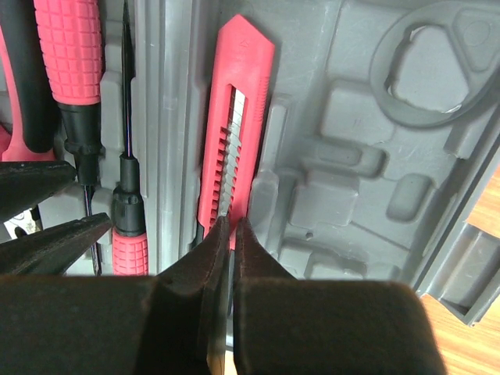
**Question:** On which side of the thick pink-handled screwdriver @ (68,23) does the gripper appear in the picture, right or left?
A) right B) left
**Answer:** A) right

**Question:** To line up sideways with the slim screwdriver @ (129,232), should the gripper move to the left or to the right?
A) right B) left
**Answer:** B) left

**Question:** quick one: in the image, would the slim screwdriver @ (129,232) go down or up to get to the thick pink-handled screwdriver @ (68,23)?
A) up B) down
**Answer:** A) up

